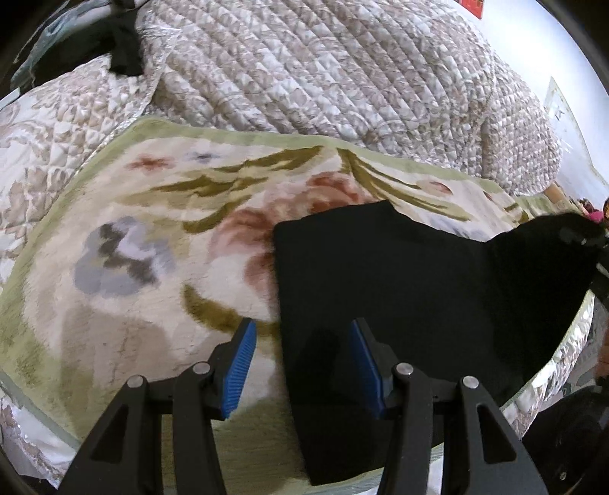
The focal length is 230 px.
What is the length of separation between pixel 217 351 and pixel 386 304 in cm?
11.6

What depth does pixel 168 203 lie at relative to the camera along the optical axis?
8.04 inches

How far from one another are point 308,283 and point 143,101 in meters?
0.46

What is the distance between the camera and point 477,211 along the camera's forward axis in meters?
0.36

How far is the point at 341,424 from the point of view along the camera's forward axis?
102mm

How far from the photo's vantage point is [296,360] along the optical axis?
12.7cm

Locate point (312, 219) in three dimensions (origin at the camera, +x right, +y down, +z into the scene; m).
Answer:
(0.010, -0.038, 0.208)

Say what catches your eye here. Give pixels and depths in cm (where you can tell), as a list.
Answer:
- floral blanket (160, 244): 17.0 cm
- black pants (411, 289): 16.5 cm
- rolled quilted beige duvet (343, 76): 36.4 cm
- dark garment (126, 50)

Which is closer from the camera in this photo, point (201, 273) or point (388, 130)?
point (201, 273)

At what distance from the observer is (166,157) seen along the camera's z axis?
262 mm

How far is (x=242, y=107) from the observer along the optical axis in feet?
1.22

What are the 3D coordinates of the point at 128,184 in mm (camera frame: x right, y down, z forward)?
(-195, -87, 201)

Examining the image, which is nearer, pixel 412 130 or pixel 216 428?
pixel 216 428

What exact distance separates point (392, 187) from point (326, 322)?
0.27 m

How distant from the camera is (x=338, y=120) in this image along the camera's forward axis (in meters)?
0.42

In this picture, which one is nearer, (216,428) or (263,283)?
(216,428)

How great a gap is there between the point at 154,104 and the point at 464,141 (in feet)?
2.46

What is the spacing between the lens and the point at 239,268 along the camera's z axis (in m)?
0.18
